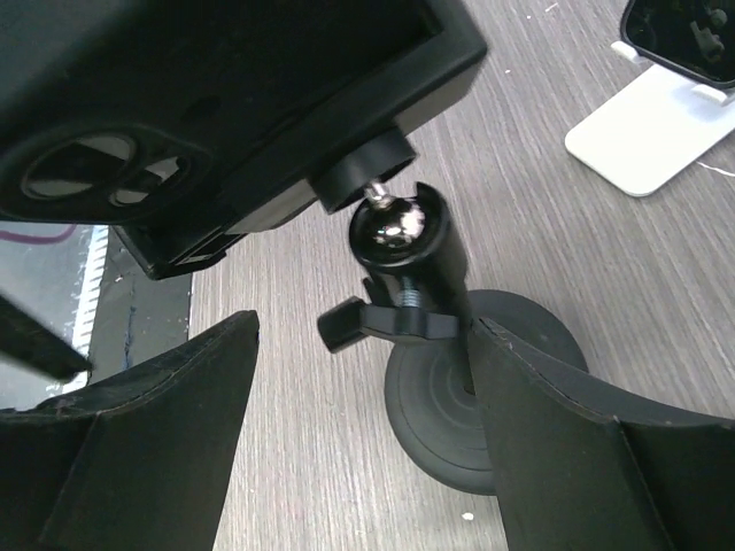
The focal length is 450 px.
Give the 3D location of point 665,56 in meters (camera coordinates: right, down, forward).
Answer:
(0.154, -0.114, 0.231)

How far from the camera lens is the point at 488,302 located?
26.4 centimetres

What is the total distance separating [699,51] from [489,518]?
256 millimetres

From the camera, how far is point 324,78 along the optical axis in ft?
0.288

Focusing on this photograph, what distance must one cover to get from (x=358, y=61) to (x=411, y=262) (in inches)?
1.77

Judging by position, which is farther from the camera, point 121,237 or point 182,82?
point 121,237

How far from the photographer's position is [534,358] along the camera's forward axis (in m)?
0.103

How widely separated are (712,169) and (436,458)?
0.747 ft

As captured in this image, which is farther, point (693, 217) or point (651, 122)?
point (651, 122)

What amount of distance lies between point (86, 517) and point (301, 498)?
8.92 inches

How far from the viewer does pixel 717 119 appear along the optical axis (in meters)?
0.259

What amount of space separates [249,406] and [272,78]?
0.267 m

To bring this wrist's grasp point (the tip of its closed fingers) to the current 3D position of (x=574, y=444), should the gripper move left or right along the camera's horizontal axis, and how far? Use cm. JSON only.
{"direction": "right", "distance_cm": 3.7}

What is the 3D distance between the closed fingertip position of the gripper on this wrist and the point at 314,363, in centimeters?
16.1

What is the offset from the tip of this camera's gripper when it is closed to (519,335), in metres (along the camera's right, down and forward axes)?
(0.085, 0.015, 0.096)

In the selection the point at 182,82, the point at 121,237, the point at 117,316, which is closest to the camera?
the point at 182,82

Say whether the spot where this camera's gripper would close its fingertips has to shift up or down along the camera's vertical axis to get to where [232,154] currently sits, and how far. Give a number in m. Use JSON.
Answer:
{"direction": "up", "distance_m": 0.043}

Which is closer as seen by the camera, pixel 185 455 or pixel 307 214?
pixel 185 455

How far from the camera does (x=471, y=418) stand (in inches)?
9.31

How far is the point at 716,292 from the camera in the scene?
23.2 cm

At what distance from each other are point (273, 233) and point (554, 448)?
1.005ft

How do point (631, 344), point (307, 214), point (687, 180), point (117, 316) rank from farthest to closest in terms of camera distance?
point (117, 316) → point (307, 214) → point (687, 180) → point (631, 344)

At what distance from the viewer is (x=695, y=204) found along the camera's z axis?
25.3 centimetres

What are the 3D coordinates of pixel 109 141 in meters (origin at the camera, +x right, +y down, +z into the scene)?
(-0.039, -0.020, 0.067)

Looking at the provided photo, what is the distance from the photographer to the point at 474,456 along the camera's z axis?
23.0 cm

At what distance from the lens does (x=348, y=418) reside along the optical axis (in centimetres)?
27.8

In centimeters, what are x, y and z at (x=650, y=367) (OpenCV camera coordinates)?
(14.5, 4.8, 23.0)
